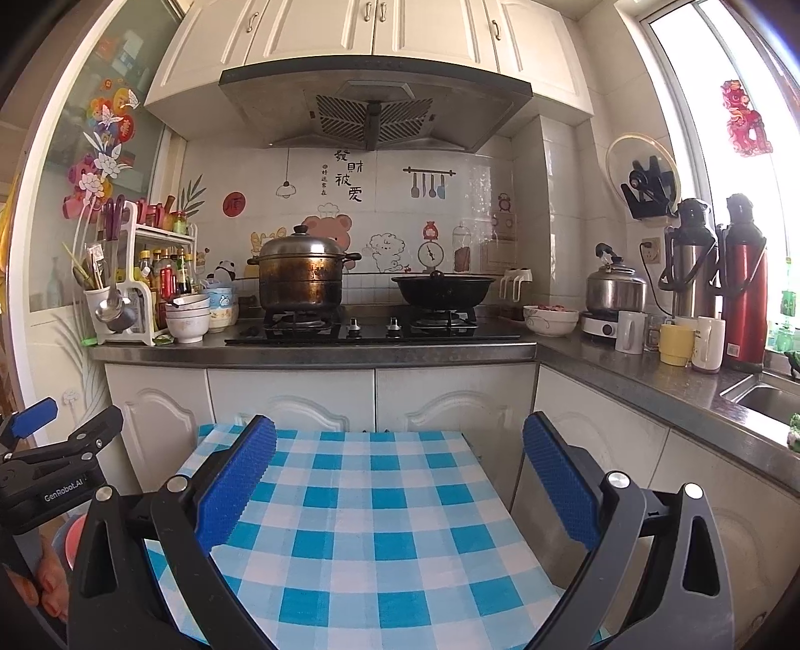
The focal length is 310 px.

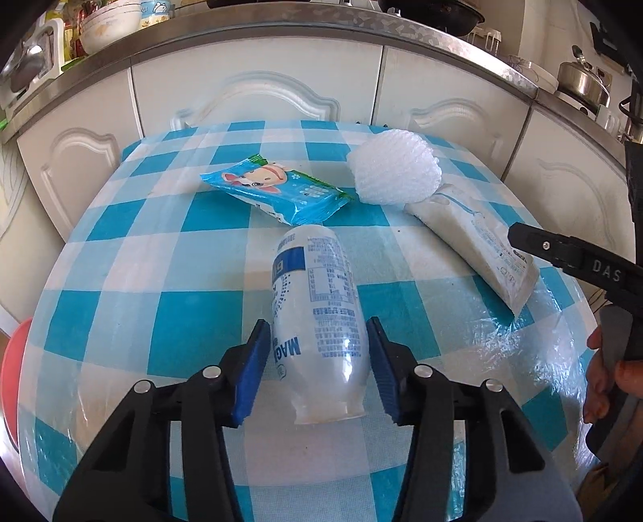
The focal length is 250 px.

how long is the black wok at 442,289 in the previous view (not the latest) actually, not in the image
0.25 meters.

